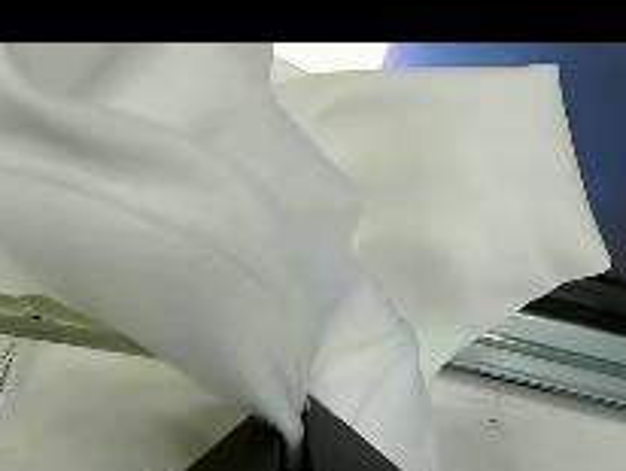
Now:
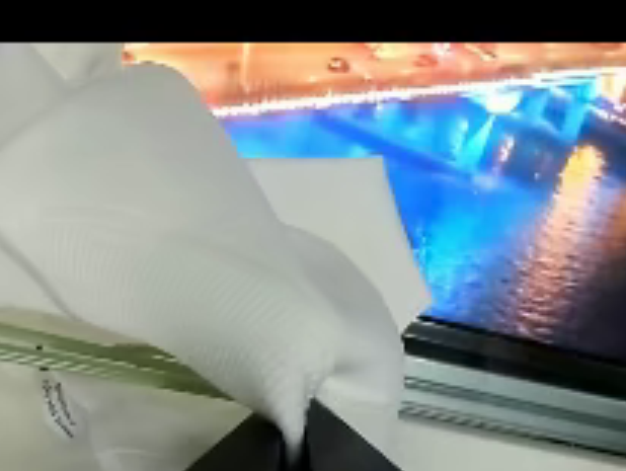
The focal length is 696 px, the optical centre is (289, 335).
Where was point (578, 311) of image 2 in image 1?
out of view
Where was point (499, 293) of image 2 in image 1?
out of view
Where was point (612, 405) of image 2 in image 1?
out of view
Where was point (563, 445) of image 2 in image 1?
out of view
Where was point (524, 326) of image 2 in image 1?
out of view
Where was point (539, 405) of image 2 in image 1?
out of view
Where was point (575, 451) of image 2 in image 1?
out of view
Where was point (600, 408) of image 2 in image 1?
out of view
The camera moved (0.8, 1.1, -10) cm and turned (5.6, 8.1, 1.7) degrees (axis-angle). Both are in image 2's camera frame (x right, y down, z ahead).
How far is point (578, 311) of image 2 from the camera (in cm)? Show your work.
Same point in image 1: out of view, so can't triangulate
Depth by eye: about 46.0 cm
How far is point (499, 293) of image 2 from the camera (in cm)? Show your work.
Same point in image 1: out of view, so can't triangulate
Depth by eye: about 45.4 cm
